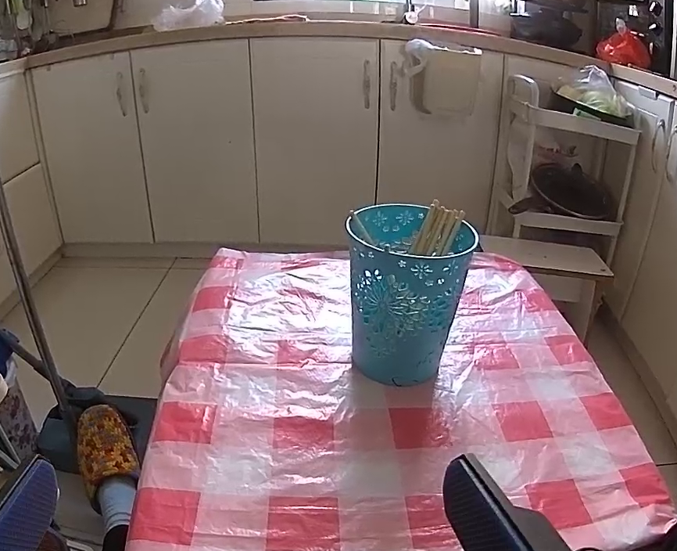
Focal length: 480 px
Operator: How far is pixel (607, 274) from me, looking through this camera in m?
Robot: Depth: 1.156m.
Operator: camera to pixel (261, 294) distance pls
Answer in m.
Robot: It's roughly 0.641m from the lens.
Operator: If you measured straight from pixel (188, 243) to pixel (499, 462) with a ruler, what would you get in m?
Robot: Around 1.382m, point to point.
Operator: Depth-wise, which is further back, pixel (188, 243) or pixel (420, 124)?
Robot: Pixel (188, 243), it's more distant.
